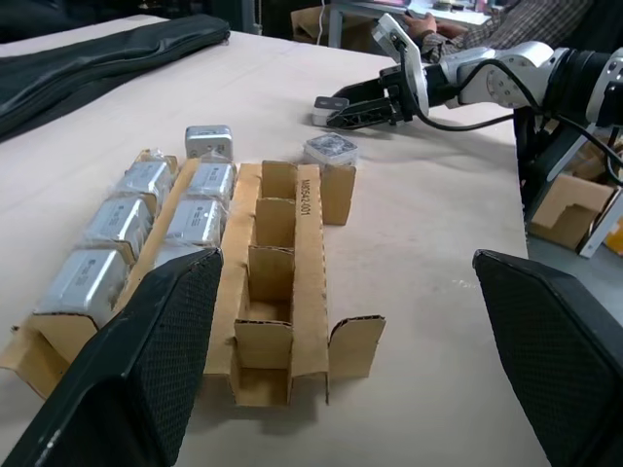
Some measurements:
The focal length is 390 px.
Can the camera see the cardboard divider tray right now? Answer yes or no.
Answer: yes
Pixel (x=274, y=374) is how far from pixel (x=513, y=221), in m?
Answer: roughly 0.246 m
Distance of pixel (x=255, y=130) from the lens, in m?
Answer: roughly 0.417 m
